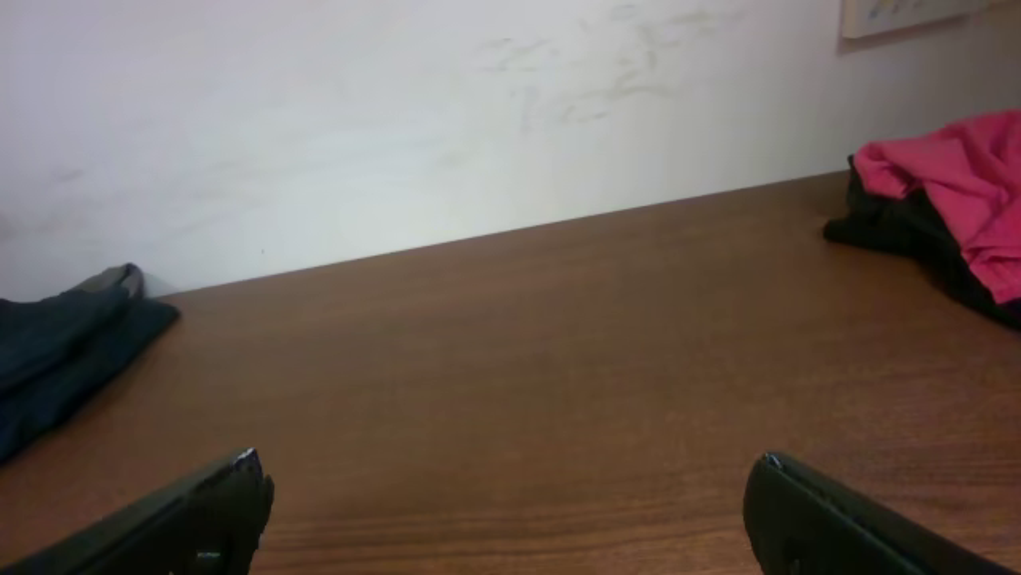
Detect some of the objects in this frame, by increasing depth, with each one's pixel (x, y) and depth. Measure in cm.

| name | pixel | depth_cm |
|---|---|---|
| pink cloth | [969, 170] | 41.1 |
| black cloth | [911, 226] | 41.6 |
| black cloth | [56, 352] | 48.7 |

